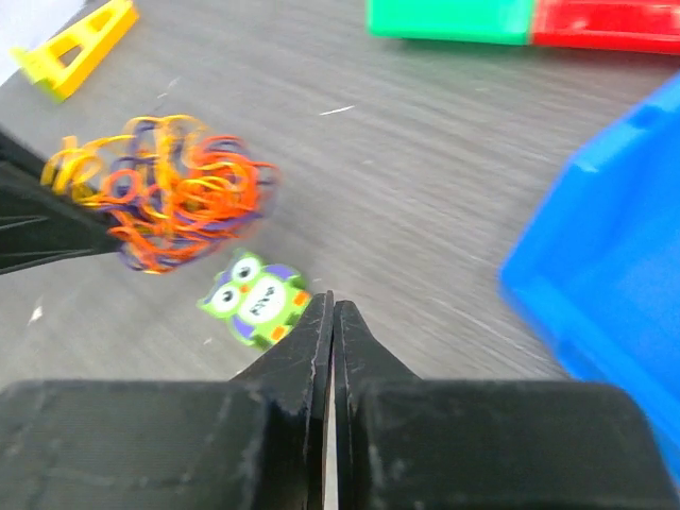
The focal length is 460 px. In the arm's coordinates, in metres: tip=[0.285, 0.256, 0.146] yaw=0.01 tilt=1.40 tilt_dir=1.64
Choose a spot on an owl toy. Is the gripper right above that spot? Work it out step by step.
Owl toy: pixel (256, 301)
Where the gripper would land: (403, 394)
Error right in the image ≈ -0.086 m
Error up in the image ≈ 0.059 m
Image right, in the arm's axes = (cos(yaw), sin(yaw)) = (cos(0.01), sin(0.01)) = (1.000, 0.010)
Image up, in the arm's axes = (-sin(yaw), cos(yaw)) = (-0.010, 1.000)
Move = error right · image right + error up · image up = -0.086 · (1.000, 0.010) + 0.059 · (-0.010, 1.000) = (-0.087, 0.058) m
Target = tip + move = (0.285, 0.256) + (-0.087, 0.058) = (0.198, 0.314) m
Distance to move = √((-0.087)² + 0.058²) = 0.105 m
Lined up (within 0.02 m)? 0.105 ≥ 0.02, so no
